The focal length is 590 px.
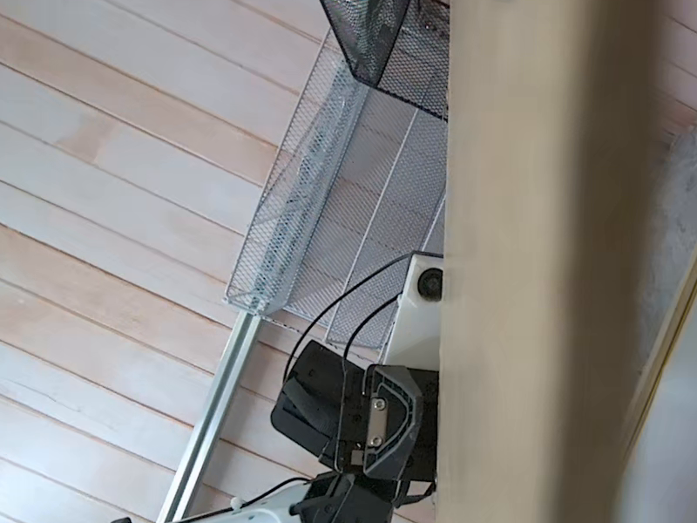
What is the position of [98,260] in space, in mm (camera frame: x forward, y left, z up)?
(889, 327, -5)

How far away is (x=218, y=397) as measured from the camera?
32.48 inches

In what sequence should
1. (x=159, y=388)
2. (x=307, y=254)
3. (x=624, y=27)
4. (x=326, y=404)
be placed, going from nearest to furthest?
(x=624, y=27) → (x=326, y=404) → (x=307, y=254) → (x=159, y=388)

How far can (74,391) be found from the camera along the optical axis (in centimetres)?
89.0

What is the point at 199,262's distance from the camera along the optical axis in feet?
2.842

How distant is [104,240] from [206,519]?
50.2cm

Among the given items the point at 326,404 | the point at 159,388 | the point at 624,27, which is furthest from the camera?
the point at 159,388

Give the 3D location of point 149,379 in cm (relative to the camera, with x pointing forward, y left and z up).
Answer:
(87.3, 26.4, -15.8)

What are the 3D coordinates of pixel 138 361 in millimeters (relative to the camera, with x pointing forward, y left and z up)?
(877, 278, -134)

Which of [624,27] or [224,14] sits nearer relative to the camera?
[624,27]

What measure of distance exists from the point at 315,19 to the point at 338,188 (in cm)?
21.5

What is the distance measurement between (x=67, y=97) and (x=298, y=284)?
0.385 m

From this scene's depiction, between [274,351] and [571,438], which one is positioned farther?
[274,351]

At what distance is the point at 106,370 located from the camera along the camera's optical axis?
884 mm

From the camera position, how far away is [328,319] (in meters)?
0.817

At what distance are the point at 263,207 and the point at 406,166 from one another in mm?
215

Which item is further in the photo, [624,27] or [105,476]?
[105,476]

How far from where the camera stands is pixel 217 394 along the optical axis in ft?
2.706

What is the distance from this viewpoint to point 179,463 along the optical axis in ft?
2.824

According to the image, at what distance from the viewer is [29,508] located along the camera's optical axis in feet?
2.931

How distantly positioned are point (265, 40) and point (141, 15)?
163 millimetres

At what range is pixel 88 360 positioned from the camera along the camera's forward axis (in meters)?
0.888

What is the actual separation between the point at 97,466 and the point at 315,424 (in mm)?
552
